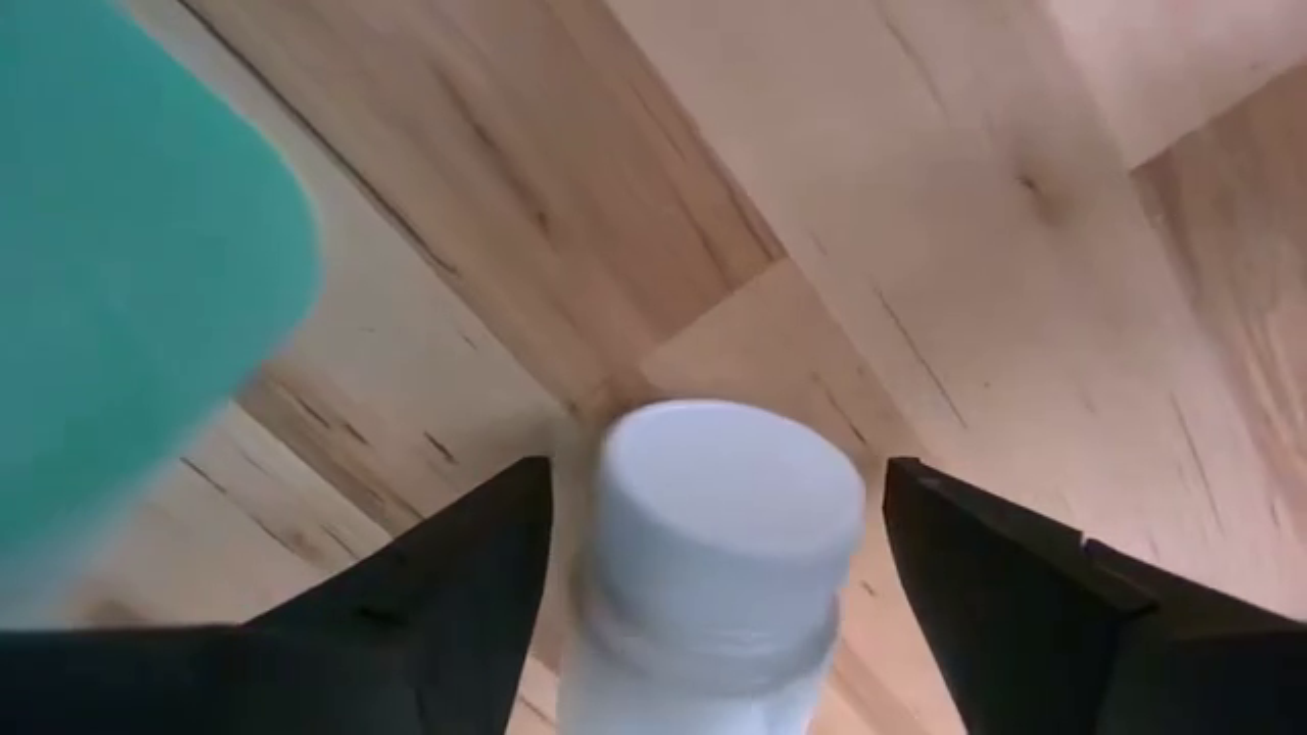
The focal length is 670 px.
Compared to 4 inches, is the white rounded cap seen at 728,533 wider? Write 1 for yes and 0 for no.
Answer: 0
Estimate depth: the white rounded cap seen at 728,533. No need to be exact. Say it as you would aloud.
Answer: four inches
